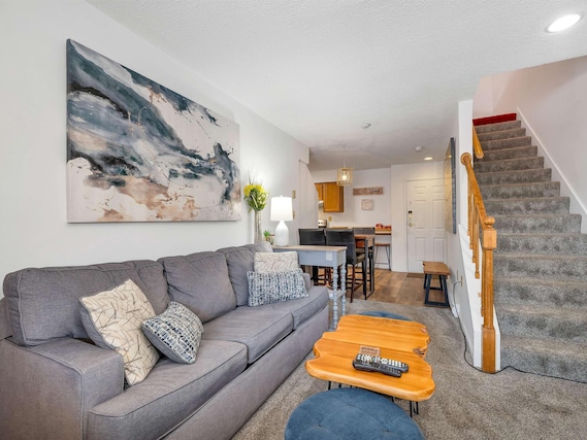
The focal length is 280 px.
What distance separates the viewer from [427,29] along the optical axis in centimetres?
190

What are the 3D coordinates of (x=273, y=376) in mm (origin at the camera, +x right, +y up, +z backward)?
(-124, -1004, -1825)

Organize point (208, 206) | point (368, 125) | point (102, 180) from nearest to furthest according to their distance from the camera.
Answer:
point (102, 180)
point (208, 206)
point (368, 125)

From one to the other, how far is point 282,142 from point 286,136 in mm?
181

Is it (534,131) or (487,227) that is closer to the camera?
(487,227)

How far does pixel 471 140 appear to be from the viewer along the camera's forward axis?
119 inches

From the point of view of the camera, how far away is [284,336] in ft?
6.61

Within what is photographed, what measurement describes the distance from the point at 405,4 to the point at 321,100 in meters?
1.40

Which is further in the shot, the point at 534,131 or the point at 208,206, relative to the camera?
the point at 534,131

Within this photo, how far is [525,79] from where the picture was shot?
399cm

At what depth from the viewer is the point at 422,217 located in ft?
20.1

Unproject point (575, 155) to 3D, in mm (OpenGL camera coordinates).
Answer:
(2903, 671, -2857)

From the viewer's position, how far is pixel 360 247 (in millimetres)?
4646

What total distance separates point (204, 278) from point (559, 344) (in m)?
2.71

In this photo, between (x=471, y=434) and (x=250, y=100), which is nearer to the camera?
(x=471, y=434)

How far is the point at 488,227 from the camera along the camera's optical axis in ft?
6.99

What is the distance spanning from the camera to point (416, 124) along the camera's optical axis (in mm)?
3755

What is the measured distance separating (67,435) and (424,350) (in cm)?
156

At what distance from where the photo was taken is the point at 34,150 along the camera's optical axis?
149 centimetres

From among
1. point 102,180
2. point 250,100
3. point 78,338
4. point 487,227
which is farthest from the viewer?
point 250,100

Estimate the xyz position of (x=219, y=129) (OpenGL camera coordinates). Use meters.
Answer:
(-0.70, 0.85, -2.69)

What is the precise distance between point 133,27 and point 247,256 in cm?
187

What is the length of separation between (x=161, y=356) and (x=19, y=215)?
0.99 m
